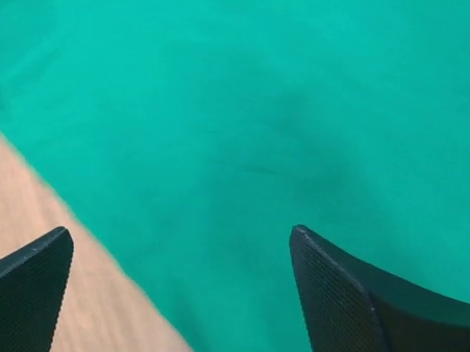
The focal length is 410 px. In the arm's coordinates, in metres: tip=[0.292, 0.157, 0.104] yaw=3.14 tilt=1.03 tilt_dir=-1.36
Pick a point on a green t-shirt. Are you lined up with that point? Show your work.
Green t-shirt: at (218, 89)
Where the gripper would land if lowered straight down: (237, 234)
Offset right in the image: about -0.008 m
Offset up in the image: about 0.087 m
Image right, in the arm's axes = (cos(yaw), sin(yaw)) = (cos(3.14), sin(3.14)) = (-1.000, 0.002)
Image up, in the arm's axes = (-sin(yaw), cos(yaw)) = (-0.002, -1.000)
Move = offset right * image right + offset up * image up = -0.008 * (-1.000, 0.002) + 0.087 * (-0.002, -1.000) = (0.008, -0.087) m
Goal = tip + move = (0.292, 0.157) + (0.008, -0.087) = (0.300, 0.070) m
Length of the move = sqrt(0.008^2 + (-0.087)^2) = 0.087 m
Lined up (within 0.02 m)? 0.087 >= 0.02, so no
